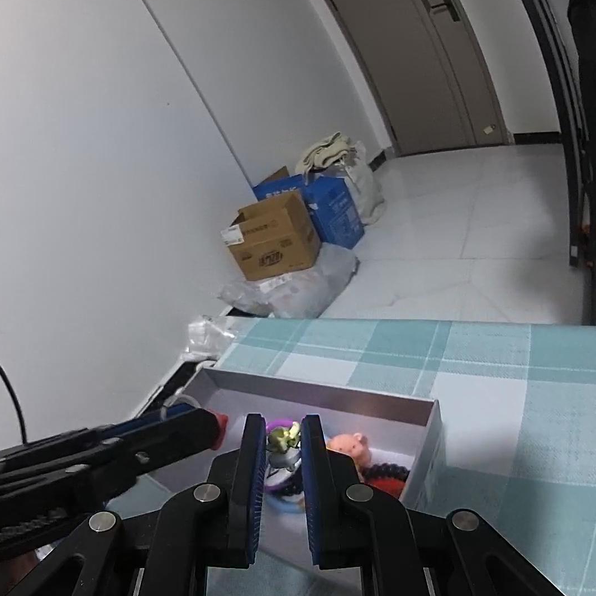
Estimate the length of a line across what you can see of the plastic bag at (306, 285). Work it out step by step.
Real size ≈ 41.7 cm
Opposite edges: (246, 311), (357, 264)
Size in the image = √((357 - 246)² + (311 - 264)²) = 121 px
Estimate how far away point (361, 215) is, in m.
1.409
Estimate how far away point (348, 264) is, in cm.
115.6
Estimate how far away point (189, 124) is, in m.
1.024
